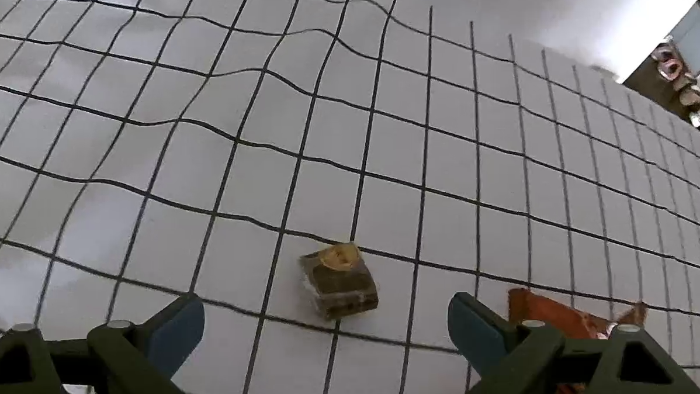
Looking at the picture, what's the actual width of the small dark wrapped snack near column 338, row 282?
Somewhere near 2.9 cm.
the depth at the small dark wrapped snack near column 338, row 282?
Approximately 19.8 cm.
